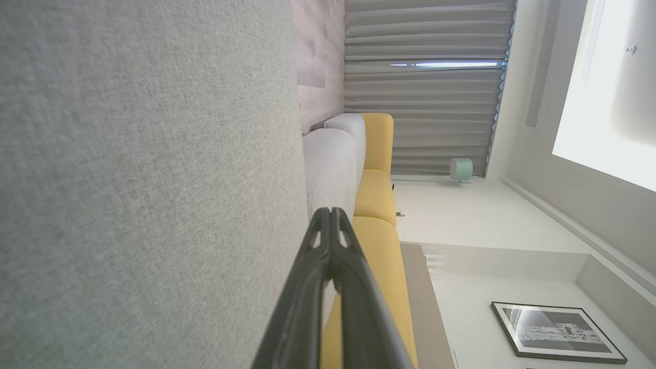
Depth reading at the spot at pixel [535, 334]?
1.456 metres.

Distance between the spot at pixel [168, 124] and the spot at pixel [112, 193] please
Somewhere around 0.045 metres.

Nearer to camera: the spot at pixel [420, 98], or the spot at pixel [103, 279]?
The closer one is the spot at pixel [103, 279].

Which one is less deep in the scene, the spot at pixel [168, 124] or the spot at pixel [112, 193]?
It looks like the spot at pixel [112, 193] is nearer.

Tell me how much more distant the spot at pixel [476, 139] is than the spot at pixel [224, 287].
The gap is 3.167 metres.

